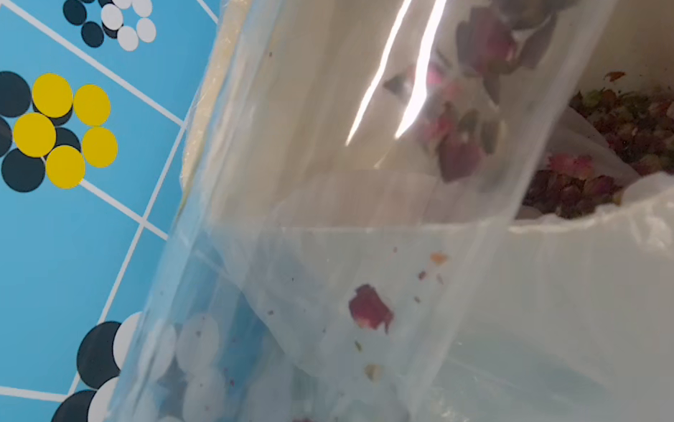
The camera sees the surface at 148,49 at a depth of four hundred twenty-six millimetres.
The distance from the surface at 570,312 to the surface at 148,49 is four hundred eight millimetres.
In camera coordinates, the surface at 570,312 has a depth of one hundred thirty-three millimetres.
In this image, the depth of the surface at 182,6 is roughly four hundred fifty-six millimetres.
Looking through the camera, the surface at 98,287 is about three hundred ninety-three millimetres away.
